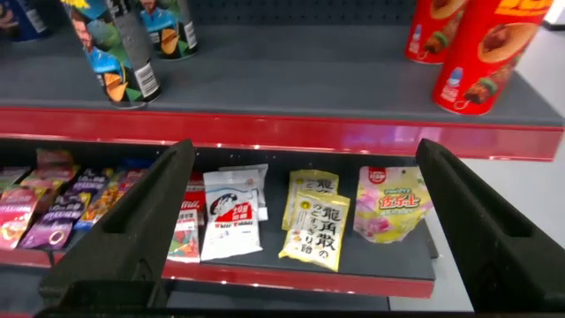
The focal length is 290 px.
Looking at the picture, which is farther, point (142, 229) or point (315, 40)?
point (315, 40)

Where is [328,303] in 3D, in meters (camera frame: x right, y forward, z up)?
(0.159, 0.978, -0.481)

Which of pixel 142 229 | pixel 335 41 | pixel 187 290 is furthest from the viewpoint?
pixel 187 290

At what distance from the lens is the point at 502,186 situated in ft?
5.113

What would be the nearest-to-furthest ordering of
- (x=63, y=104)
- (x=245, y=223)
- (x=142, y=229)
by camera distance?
(x=142, y=229), (x=63, y=104), (x=245, y=223)

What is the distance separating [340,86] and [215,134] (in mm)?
172

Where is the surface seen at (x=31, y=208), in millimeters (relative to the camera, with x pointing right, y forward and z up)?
(-642, 750, -126)

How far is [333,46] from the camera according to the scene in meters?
0.481

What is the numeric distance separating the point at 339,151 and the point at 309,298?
820 millimetres

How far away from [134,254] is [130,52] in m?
0.309

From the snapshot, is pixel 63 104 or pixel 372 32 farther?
pixel 372 32

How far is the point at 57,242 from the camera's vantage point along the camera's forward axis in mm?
698

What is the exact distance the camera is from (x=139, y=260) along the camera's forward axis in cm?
7.8

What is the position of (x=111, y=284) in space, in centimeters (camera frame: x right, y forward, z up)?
(-3.8, 6.5, -2.8)

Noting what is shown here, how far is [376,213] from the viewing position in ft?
2.064

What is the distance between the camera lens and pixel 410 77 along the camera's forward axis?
394 millimetres

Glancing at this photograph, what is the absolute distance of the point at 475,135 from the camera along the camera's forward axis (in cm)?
32.6

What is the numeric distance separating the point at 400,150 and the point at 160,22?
1.226 ft

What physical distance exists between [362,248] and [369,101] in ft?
1.452

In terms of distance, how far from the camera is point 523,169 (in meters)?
1.639

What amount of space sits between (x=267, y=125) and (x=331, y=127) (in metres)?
0.073

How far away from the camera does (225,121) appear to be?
0.343 m
